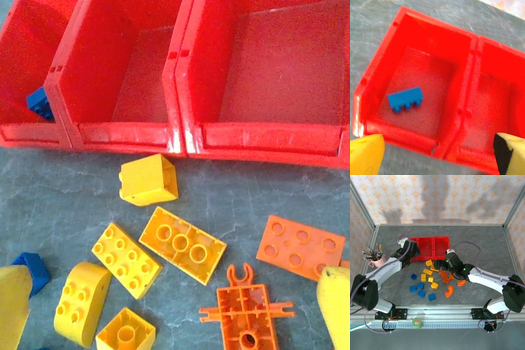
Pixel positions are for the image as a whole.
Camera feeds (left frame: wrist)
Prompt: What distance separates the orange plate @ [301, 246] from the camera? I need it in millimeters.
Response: Approx. 184 millimeters.

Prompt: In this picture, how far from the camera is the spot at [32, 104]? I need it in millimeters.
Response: Approx. 325 millimeters.

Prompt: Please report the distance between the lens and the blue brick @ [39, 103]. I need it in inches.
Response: Approx. 12.8 inches.

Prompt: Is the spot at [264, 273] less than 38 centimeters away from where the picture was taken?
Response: Yep.

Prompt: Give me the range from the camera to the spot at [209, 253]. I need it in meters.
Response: Approx. 0.204 meters.

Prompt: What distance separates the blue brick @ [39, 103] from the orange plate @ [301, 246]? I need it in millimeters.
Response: Approx. 304 millimeters.

